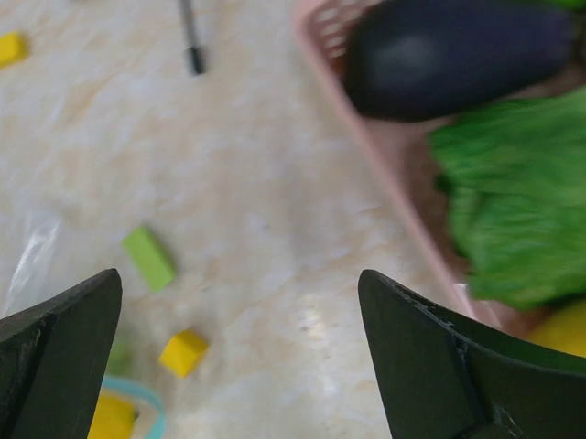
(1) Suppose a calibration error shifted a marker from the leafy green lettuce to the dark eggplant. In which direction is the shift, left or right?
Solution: Left
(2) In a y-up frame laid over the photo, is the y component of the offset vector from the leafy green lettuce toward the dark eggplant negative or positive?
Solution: Positive
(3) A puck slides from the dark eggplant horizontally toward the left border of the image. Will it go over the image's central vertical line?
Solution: Yes
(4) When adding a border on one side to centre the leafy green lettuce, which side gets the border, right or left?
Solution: Right
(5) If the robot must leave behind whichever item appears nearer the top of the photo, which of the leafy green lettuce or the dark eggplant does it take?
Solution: The leafy green lettuce
